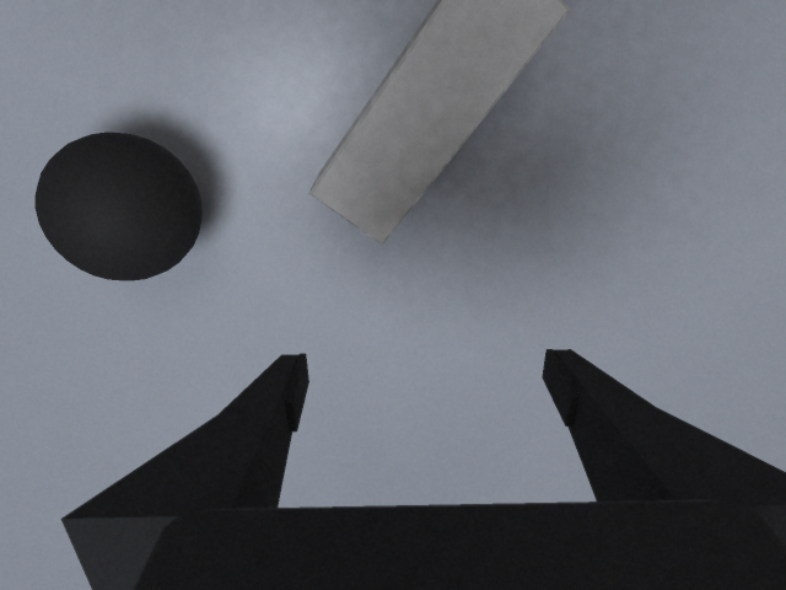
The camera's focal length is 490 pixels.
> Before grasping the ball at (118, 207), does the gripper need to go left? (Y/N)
Y
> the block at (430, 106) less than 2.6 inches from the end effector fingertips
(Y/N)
N
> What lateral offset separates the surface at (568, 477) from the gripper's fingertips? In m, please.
Right: 0.119 meters
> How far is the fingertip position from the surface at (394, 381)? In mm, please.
167 millimeters
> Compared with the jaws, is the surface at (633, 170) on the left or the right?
Right
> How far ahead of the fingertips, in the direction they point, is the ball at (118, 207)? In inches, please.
2.6 inches
